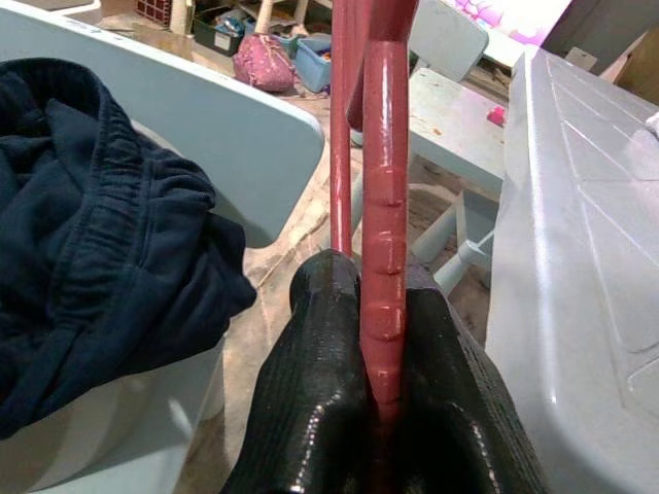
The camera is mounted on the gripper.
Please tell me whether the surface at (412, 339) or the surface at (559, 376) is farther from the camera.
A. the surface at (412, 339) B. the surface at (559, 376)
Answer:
B.
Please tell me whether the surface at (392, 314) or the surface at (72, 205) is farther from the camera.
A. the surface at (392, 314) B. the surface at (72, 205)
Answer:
B.
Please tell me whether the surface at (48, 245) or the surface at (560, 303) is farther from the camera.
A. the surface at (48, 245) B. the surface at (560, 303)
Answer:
A.
